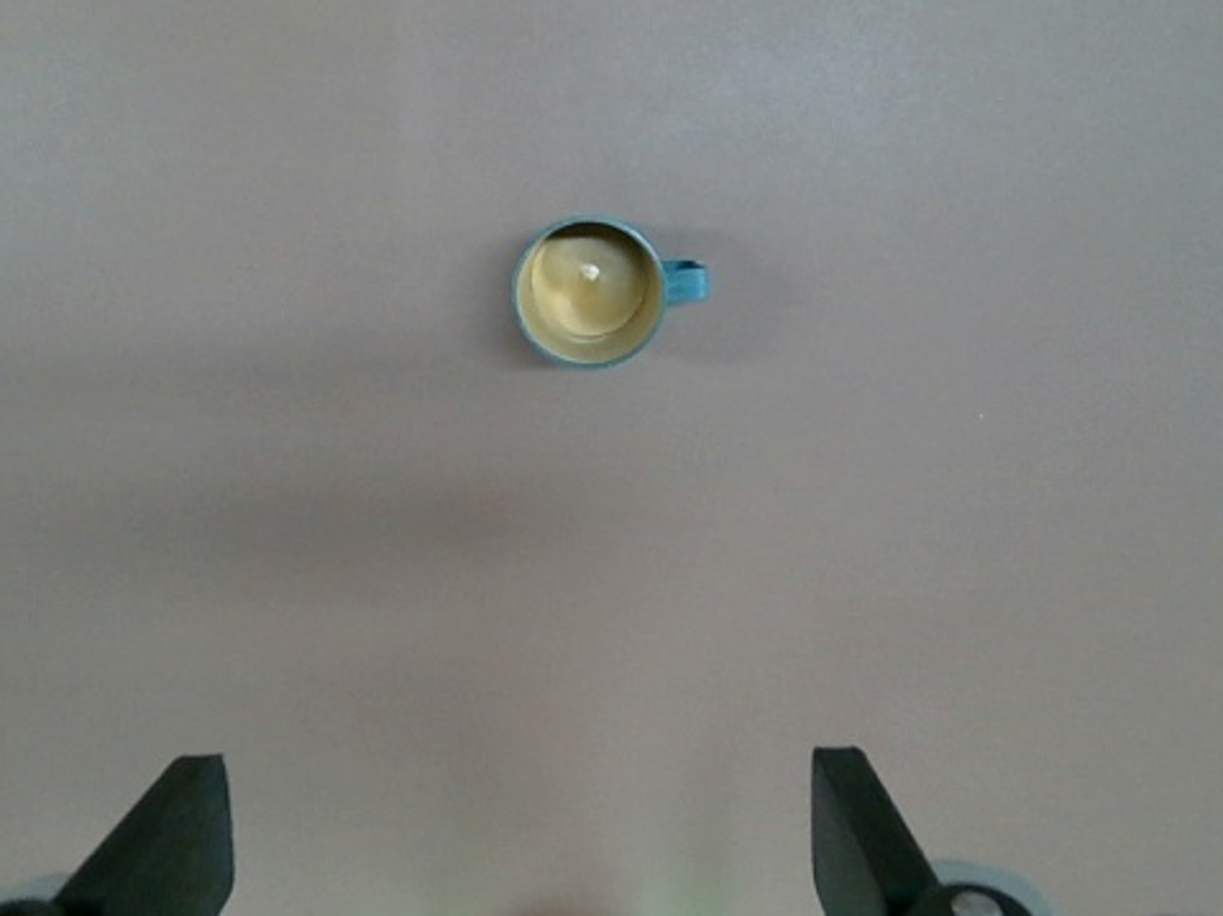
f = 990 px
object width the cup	0.092m
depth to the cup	0.617m
